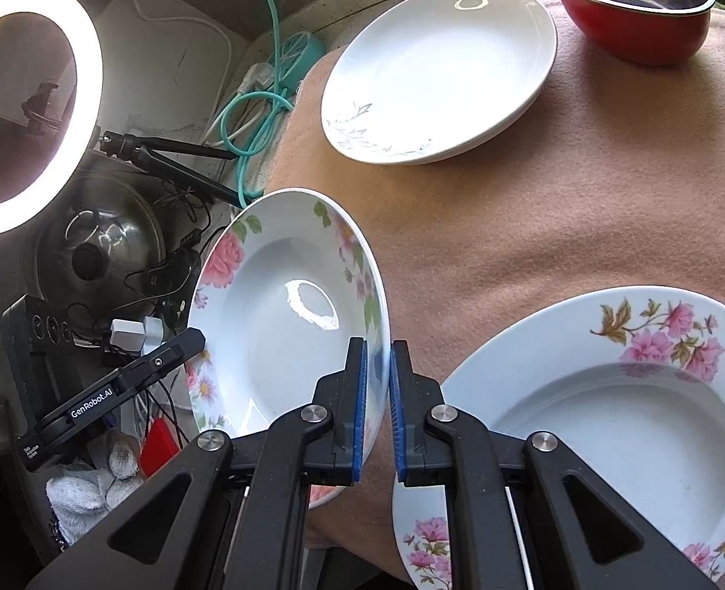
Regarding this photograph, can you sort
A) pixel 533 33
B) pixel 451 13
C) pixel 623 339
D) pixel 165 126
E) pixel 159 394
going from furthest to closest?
pixel 159 394 > pixel 165 126 > pixel 451 13 > pixel 533 33 > pixel 623 339

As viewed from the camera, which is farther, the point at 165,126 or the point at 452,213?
the point at 165,126

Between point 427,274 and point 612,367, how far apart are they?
110 millimetres

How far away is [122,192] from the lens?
452 mm

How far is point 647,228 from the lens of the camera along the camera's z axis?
0.11 m

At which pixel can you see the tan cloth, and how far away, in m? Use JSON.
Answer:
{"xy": [558, 227], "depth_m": 0.136}

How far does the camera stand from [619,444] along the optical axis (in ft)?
0.33

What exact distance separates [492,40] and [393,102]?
9.1 centimetres

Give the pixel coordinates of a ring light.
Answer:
[18,109]

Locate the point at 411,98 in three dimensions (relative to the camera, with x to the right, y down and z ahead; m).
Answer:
(0.034, -0.140, 0.205)

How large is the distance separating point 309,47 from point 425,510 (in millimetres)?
476

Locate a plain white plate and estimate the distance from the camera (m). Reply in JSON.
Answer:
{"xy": [441, 71], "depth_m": 0.192}

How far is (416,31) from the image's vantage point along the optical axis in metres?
0.20

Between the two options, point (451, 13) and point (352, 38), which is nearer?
point (451, 13)

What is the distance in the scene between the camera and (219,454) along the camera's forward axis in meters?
0.07

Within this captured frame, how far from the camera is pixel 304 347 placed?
0.589ft

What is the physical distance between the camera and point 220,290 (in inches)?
8.51

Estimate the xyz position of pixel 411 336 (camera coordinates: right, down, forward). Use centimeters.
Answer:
(2.7, 2.3, 18.3)

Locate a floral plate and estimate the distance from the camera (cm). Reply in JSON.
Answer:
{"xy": [286, 318], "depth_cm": 19.2}

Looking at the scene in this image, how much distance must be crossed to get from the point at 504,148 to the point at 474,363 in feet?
0.39

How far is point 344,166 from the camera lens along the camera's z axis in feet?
0.77
